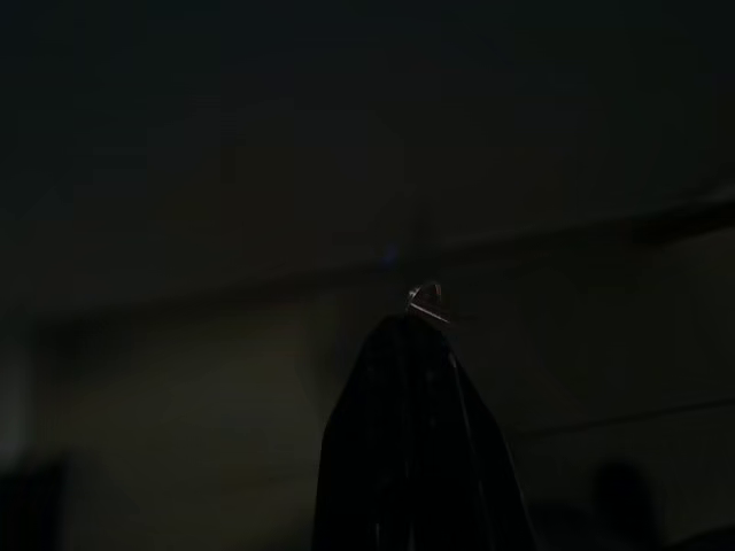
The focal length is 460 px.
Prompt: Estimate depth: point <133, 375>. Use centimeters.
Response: 89.8

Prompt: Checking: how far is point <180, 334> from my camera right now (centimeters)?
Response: 84.6

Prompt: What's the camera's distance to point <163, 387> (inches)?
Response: 35.5

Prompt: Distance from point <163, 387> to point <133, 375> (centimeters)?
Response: 6.3

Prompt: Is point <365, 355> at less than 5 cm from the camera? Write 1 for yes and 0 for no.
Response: 0

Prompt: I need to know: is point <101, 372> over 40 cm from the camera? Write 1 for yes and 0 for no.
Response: 1

